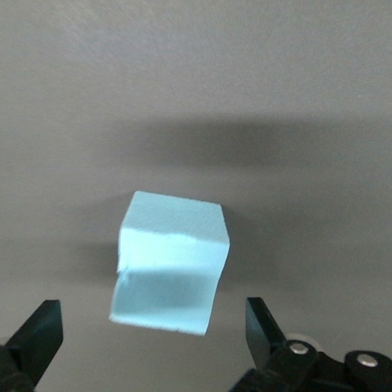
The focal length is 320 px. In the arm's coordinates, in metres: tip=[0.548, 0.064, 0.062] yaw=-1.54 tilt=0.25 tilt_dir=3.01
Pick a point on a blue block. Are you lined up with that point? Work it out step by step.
Blue block: at (170, 261)
Spot straight below the gripper: (155, 317)
Offset right in the picture ~ 0.009 m
Offset up in the picture ~ 0.032 m
Picture right, in the arm's axes = (cos(yaw), sin(yaw)) = (cos(-1.54), sin(-1.54)) = (0.031, -1.000)
Picture up, in the arm's axes = (-sin(yaw), cos(yaw)) = (1.000, 0.031)
Move = offset right * picture right + offset up * picture up = 0.009 * (0.031, -1.000) + 0.032 * (1.000, 0.031) = (0.032, -0.008) m
New position = tip + move = (0.548, 0.064) + (0.032, -0.008) = (0.580, 0.056) m
Length of the move = sqrt(0.032**2 + (-0.008)**2) = 0.033 m
Lined up (within 0.02 m)? 0.033 >= 0.02, so no
